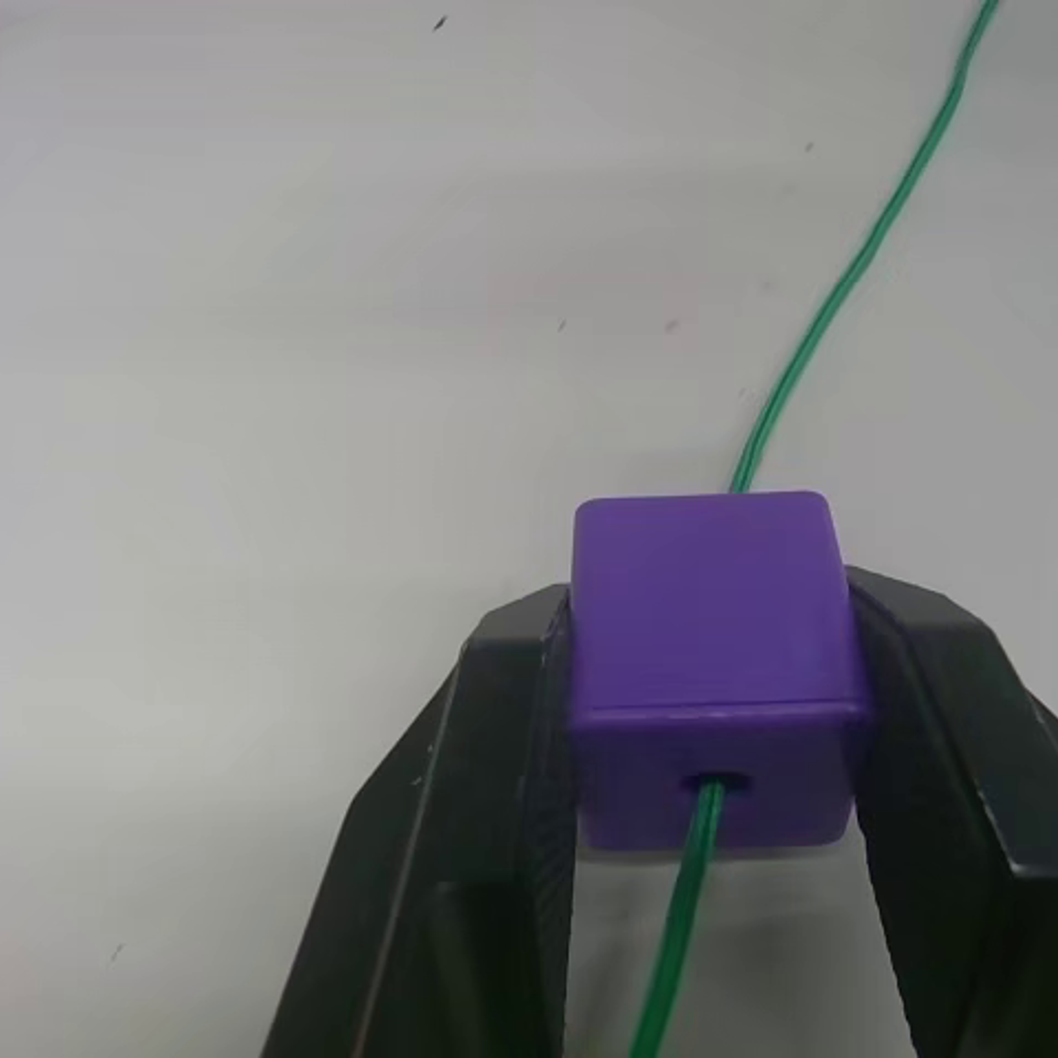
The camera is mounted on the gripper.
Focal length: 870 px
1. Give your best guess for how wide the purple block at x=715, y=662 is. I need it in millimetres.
About 27 mm, judging by the image.
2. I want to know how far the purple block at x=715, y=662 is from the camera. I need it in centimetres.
The camera is 8.2 cm from the purple block at x=715, y=662.
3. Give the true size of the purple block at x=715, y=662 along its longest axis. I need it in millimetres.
38 mm end to end.
